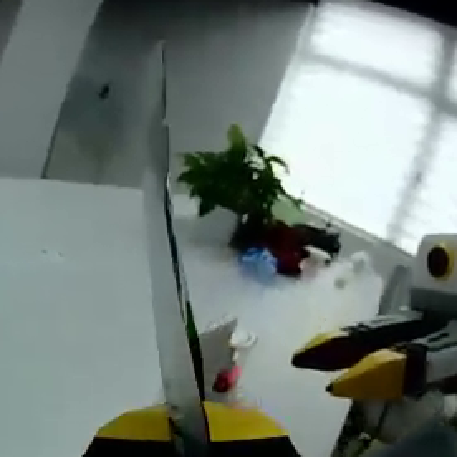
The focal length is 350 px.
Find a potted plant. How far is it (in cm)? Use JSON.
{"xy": [235, 177], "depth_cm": 109.6}
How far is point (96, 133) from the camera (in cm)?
307.3
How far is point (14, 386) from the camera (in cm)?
32.6
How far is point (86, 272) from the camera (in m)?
0.64
